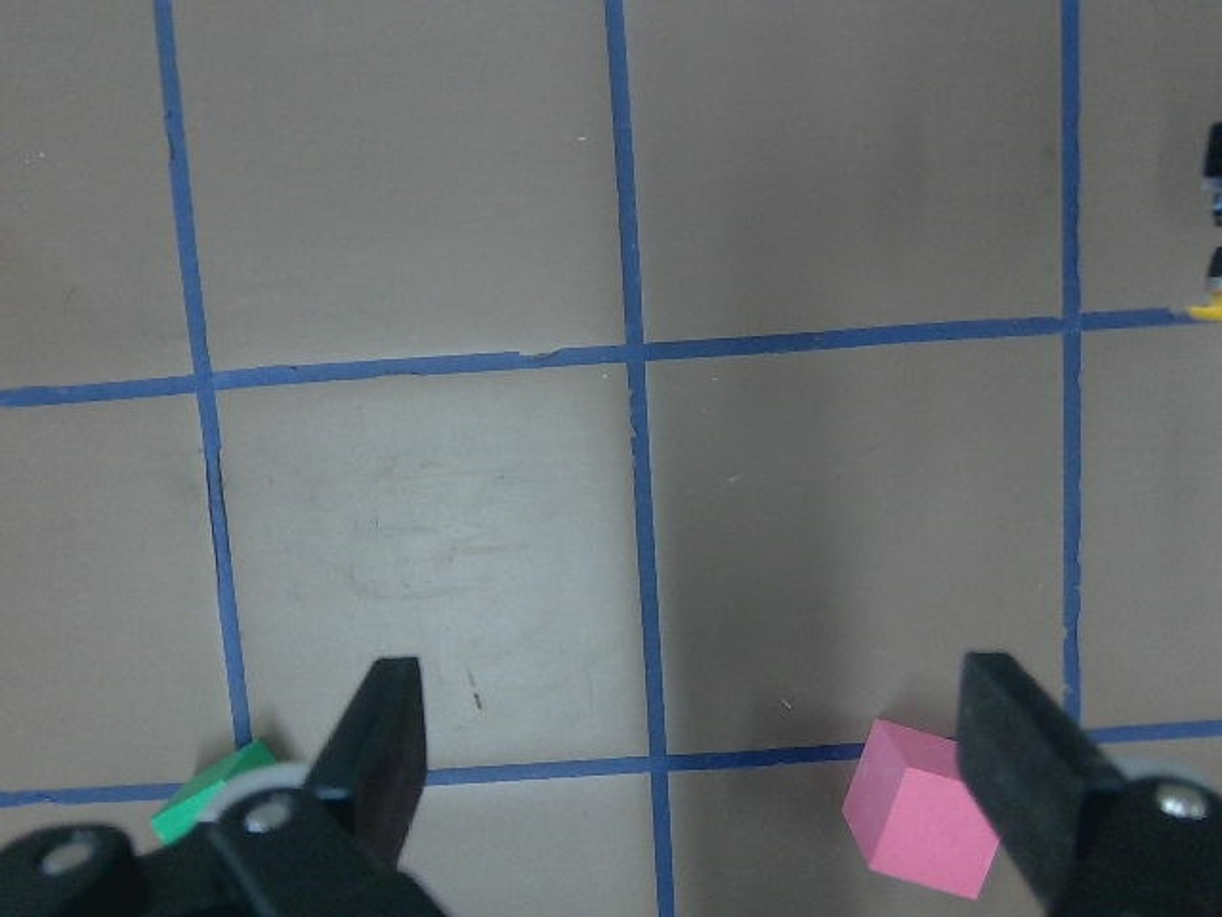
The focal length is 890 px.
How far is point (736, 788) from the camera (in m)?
0.52
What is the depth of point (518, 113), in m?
0.48
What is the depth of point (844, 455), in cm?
49.6
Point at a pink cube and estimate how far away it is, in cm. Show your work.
Pixel: (923, 831)
Opposite edges: (904, 879), (946, 740)
Apparent size = √((946 - 904)² + (879 - 740)²) = 145 px
True size ≈ 7.7 cm
Depth = focal length · true size / apparent size = 890 · 7.7 / 145 = 47.3 cm
